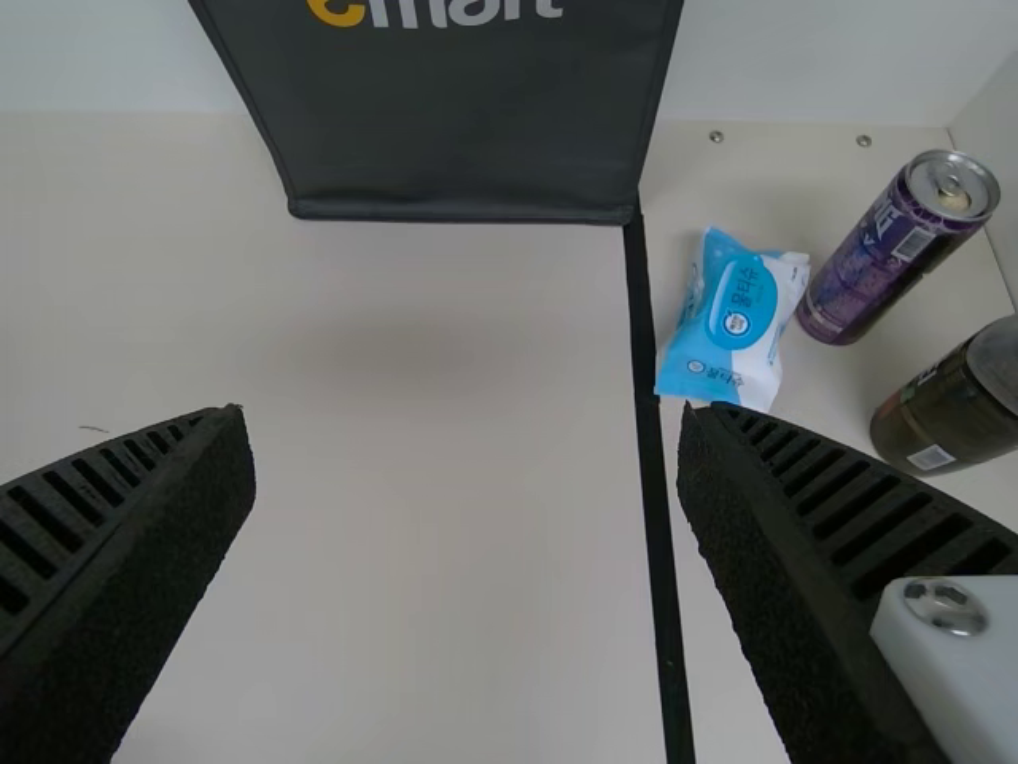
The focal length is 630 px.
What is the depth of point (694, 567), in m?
0.424
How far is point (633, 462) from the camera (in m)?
0.455
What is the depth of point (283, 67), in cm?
41.1
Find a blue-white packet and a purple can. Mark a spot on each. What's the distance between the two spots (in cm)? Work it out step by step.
Blue-white packet: at (743, 293), depth: about 45.0 cm
Purple can: at (942, 198), depth: about 36.9 cm
Difference across the image: about 10.1 cm
Depth difference = 45.0 - 36.9 = 8.1 cm
Total distance = sqrt(difference across the image^2 + depth difference^2) = sqrt(10.1^2 + 8.1^2) = 12.9 cm
